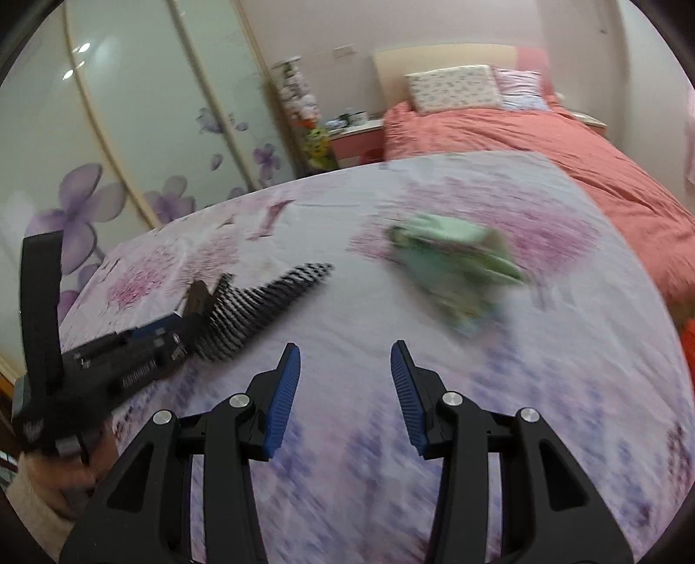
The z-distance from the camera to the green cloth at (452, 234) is 0.174 meters.
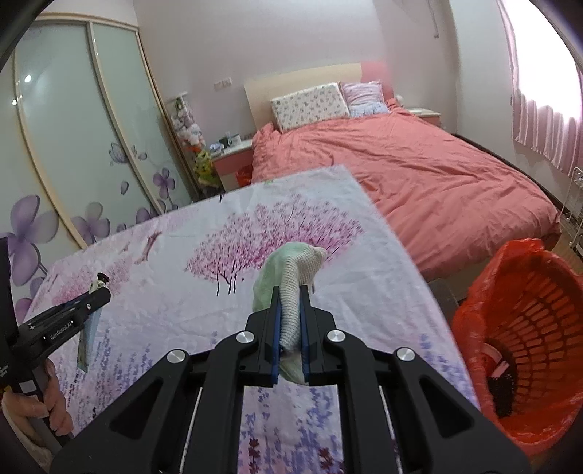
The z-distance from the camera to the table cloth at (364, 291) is 0.213 meters.
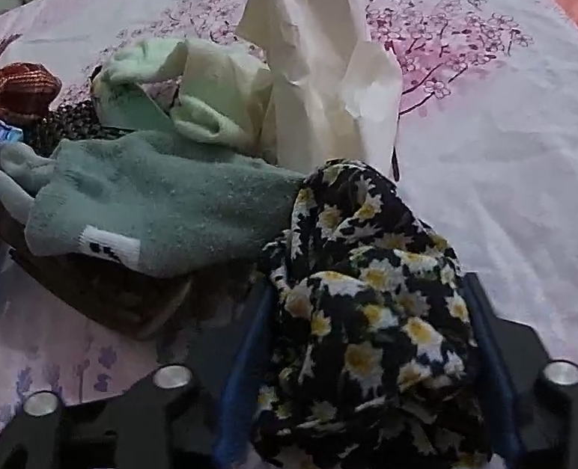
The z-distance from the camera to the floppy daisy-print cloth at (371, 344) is 0.081 meters.
